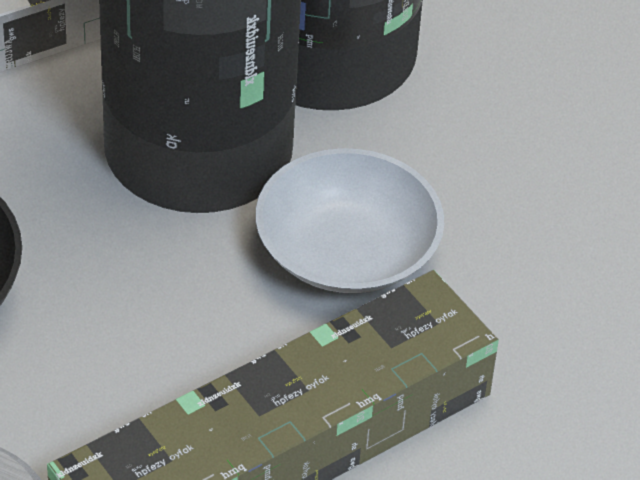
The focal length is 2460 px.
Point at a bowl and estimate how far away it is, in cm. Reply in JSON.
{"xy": [349, 220], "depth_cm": 110.9}
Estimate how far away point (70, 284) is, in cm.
108.3
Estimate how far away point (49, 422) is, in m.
1.032
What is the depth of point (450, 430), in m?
1.038
